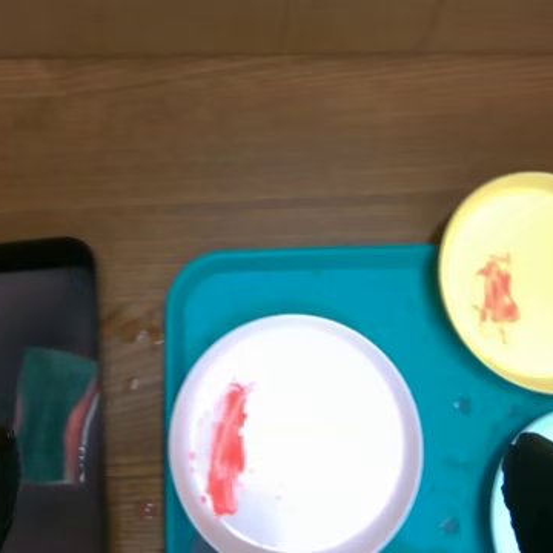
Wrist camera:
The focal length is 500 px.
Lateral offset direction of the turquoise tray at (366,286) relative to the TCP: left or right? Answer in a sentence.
To line up with the turquoise tray, the gripper must shift right.
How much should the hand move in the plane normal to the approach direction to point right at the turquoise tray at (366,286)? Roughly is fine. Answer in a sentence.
The sideways and vertical offset from the gripper's axis to the turquoise tray at (366,286) is 9 centimetres to the right and 12 centimetres down.
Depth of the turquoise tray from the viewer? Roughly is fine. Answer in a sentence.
The camera is separated from the turquoise tray by 43 centimetres.
